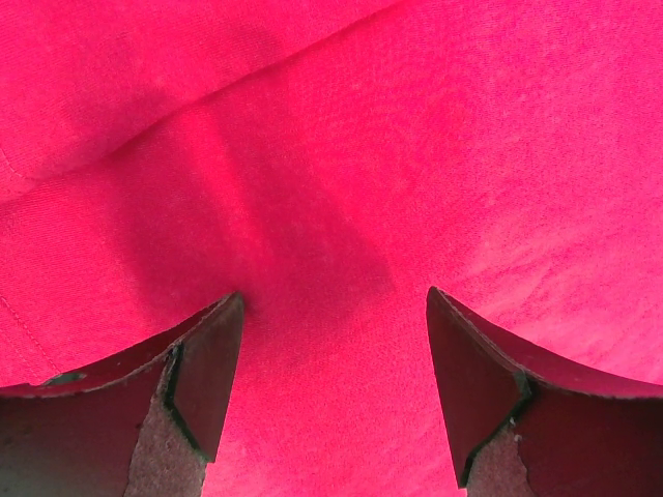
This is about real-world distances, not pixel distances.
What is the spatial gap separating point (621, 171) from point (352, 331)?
0.419 feet

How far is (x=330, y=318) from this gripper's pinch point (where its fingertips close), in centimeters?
1.5

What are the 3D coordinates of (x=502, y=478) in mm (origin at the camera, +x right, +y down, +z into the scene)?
(34, 47, 82)

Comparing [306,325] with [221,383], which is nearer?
[221,383]

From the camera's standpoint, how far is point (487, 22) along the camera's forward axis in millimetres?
136

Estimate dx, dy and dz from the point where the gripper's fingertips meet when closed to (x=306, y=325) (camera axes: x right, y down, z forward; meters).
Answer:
(-0.011, 0.011, 0.011)

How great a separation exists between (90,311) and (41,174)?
0.160 feet

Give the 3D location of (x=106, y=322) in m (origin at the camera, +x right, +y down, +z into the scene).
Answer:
(-0.083, 0.026, 0.145)

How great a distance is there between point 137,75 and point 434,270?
12.4 centimetres

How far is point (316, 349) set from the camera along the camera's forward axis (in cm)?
16.5

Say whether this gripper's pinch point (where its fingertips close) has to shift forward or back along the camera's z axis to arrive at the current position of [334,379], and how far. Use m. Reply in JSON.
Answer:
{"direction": "forward", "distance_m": 0.022}

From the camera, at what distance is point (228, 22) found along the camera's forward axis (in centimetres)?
12.0

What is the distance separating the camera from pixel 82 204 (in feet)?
0.431

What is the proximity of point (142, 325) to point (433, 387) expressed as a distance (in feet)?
0.409

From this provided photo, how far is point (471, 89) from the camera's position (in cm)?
14.2

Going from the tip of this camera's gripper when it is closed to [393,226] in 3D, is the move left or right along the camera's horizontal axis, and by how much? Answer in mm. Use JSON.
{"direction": "right", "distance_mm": 23}

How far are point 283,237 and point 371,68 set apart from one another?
0.065m

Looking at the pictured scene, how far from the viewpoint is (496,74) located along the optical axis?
14.2 cm

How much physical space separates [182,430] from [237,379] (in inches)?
2.81

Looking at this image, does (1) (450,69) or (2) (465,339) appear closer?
(2) (465,339)

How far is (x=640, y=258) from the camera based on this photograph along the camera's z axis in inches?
7.09

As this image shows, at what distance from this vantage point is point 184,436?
0.305ft

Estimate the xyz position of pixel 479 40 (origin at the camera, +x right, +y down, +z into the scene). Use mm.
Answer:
(48, -71, 137)

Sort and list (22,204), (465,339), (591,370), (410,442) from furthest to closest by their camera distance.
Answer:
1. (410,442)
2. (22,204)
3. (465,339)
4. (591,370)

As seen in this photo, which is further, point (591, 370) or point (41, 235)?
point (41, 235)

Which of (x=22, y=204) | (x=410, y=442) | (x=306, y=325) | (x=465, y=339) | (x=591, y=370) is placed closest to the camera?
(x=591, y=370)

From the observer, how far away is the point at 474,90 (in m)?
0.142
